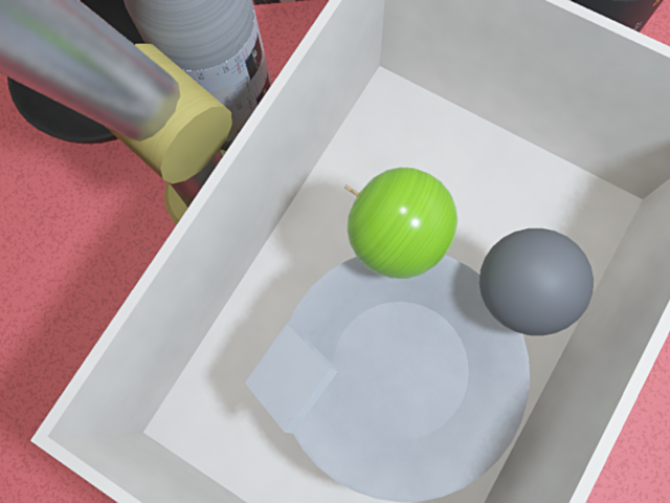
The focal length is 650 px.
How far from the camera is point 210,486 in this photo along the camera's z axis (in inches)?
18.41

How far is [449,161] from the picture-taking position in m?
0.556

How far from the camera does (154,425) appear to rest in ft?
1.663

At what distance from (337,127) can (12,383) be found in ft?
1.119

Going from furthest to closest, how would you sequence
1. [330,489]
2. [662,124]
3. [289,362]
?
[330,489]
[662,124]
[289,362]

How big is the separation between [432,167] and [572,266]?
0.201 meters

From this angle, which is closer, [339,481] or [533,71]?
[339,481]

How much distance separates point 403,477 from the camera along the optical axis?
0.431 metres

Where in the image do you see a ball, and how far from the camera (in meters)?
(536,281), 0.376 meters

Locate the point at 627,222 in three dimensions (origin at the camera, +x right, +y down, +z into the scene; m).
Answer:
(0.237, -0.023, 0.539)

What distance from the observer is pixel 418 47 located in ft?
1.716

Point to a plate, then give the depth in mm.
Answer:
(410, 380), 448 mm

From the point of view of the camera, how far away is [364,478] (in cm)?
42.8

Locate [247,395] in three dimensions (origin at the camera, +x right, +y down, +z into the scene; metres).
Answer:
(-0.069, 0.113, 0.511)

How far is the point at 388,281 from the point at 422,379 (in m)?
0.071

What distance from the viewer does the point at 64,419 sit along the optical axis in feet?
1.160

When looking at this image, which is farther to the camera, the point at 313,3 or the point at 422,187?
the point at 313,3

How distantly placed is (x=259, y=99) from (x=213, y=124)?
0.390 feet

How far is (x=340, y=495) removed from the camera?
49.1 cm

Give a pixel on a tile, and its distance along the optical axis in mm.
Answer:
(290, 378), 407 mm
